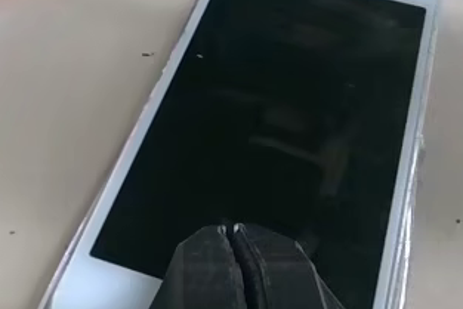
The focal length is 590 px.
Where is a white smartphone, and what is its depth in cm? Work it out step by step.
Pixel: (281, 120)
Edge pixels: (127, 142), (413, 176)
Size in the image = sqrt((413 - 127)**2 + (176 - 142)**2) = 288 px
Real size ~ 5.9 cm
Distance from the camera = focal length * real size / size in the image = 590 * 5.9 / 288 = 12.1 cm
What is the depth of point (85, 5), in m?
0.15
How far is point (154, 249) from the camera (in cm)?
10.3
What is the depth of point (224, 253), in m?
0.08
